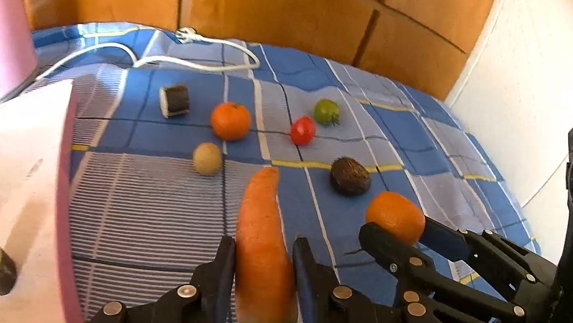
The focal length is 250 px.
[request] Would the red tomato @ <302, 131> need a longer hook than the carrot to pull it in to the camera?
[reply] yes
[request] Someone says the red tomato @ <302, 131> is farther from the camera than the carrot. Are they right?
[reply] yes
